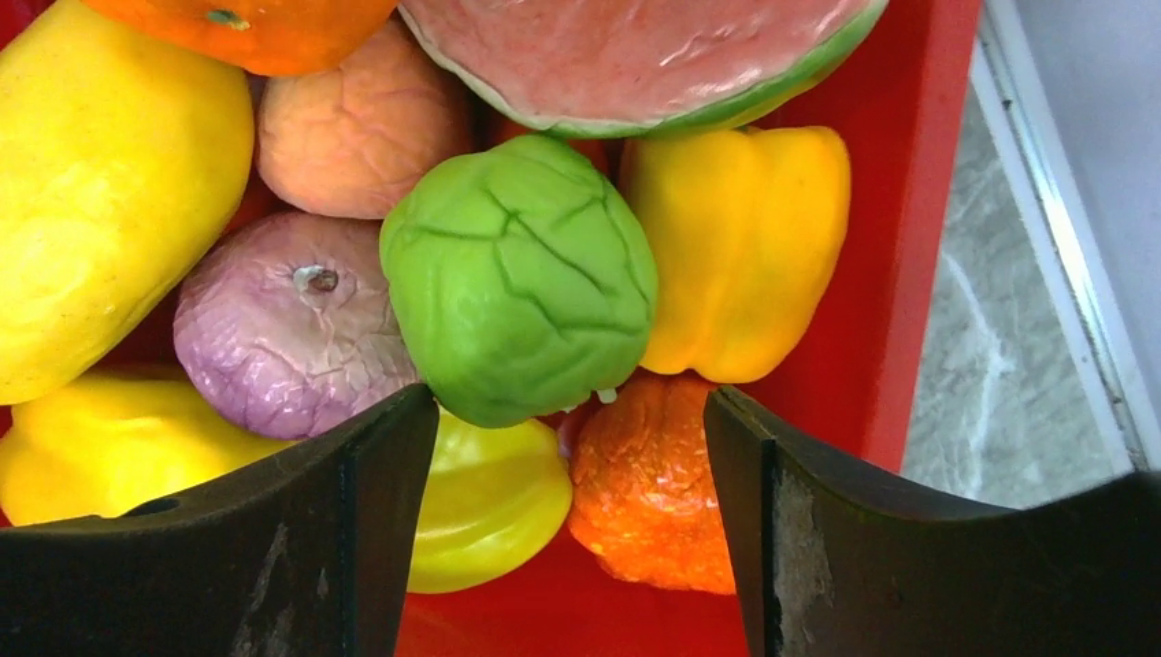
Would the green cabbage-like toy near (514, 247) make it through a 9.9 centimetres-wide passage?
yes

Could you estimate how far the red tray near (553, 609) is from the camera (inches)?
8 inches

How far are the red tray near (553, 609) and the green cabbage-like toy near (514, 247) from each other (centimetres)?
14 centimetres

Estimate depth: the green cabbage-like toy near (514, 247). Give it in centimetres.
13 centimetres

